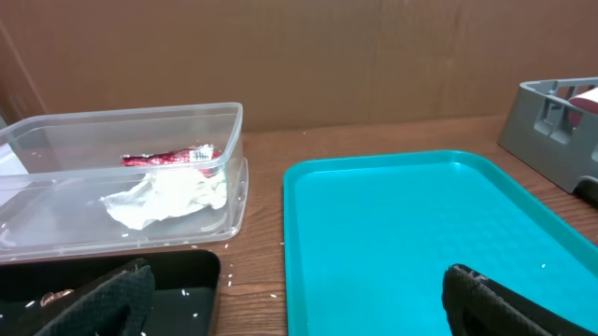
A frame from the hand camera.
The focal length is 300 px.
Question: In this image, how far are the gripper's fingertips from the teal tray seen at (395, 216)? Answer in a sentence.
Answer: The teal tray seen at (395, 216) is 29.7 cm away.

